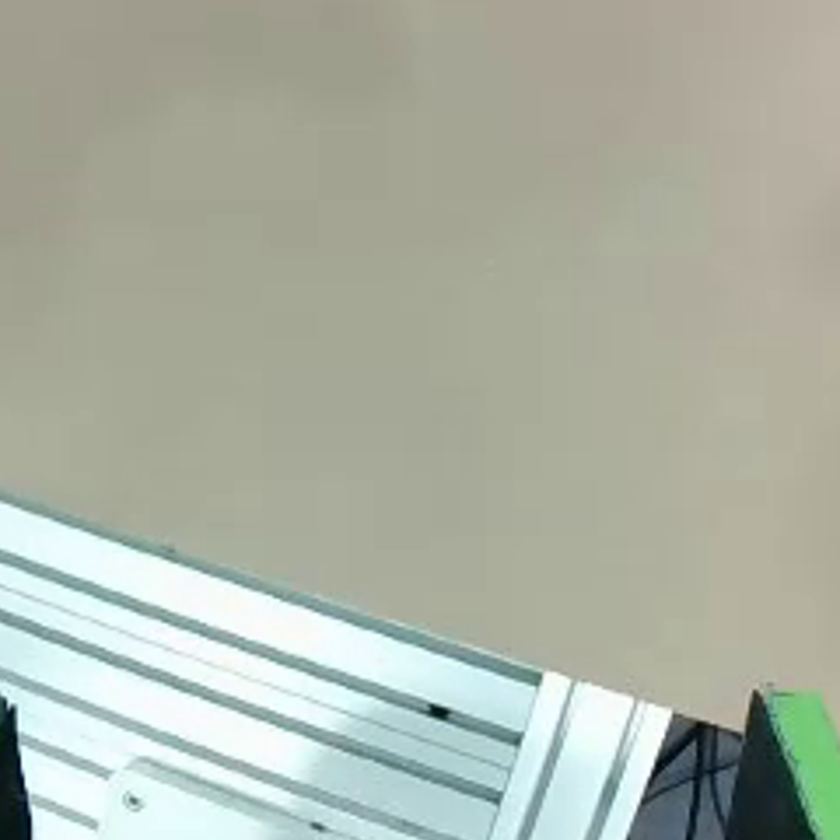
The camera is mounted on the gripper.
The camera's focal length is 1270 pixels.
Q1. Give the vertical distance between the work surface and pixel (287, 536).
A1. 0.0 in

